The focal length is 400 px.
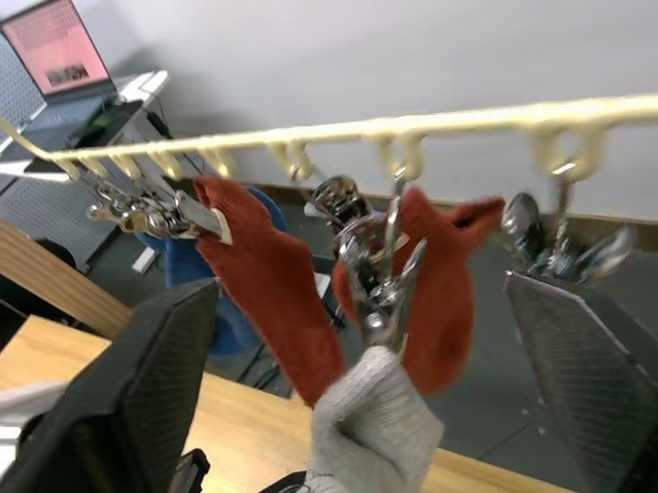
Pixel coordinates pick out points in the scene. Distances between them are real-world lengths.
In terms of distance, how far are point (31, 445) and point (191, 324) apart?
34 millimetres

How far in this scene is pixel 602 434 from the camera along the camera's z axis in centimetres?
7.0

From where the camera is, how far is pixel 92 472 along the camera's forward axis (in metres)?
0.061

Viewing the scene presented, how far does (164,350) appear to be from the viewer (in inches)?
2.87

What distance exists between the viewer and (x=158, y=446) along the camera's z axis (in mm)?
71

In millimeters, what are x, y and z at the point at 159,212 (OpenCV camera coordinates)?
(-84, -17, 199)

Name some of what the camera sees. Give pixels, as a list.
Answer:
- clip (382, 292)

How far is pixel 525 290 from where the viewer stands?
9.9cm

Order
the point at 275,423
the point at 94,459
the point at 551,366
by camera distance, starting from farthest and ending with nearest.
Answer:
1. the point at 275,423
2. the point at 551,366
3. the point at 94,459

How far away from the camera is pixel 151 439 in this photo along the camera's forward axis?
0.226 feet

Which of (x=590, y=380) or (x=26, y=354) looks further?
(x=26, y=354)

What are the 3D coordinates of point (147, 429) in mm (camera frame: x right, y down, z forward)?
(-30, 31, 68)

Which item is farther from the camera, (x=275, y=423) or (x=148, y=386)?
(x=275, y=423)

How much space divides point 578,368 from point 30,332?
71.6 centimetres

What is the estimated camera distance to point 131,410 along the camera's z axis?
2.48 inches

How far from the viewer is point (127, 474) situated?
0.065m

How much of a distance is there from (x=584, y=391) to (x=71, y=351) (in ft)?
2.003
